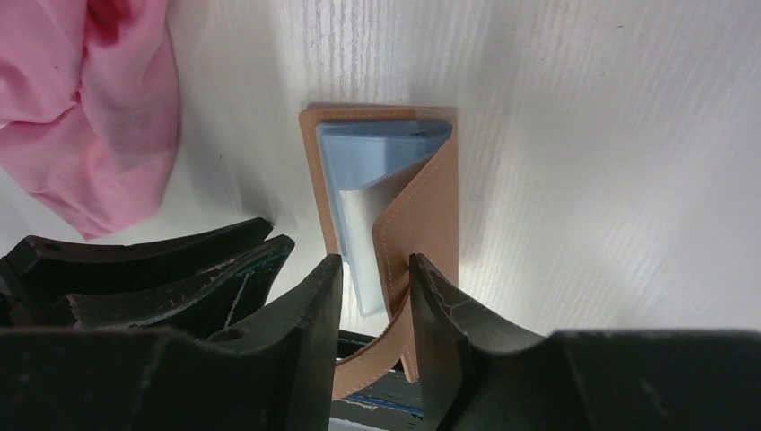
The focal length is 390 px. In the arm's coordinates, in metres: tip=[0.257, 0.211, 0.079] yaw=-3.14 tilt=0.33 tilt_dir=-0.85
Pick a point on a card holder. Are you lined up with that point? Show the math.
Card holder: at (381, 148)
Spot straight below the gripper: (397, 190)
Error right in the image: about -0.011 m
Error up in the image: about 0.015 m
Image right, in the arm's axes = (cos(yaw), sin(yaw)) = (cos(-3.14), sin(-3.14)) = (-1.000, -0.002)
Image up, in the arm's axes = (-sin(yaw), cos(yaw)) = (0.002, -1.000)
Move = error right * image right + error up * image up = -0.011 * (-1.000, -0.002) + 0.015 * (0.002, -1.000) = (0.011, -0.015) m
New position = tip + move = (0.257, 0.211) + (0.011, -0.015) = (0.268, 0.196) m
Distance to move = sqrt(0.011^2 + (-0.015)^2) = 0.019 m
Lined up (within 0.02 m)? 0.019 < 0.02, so yes
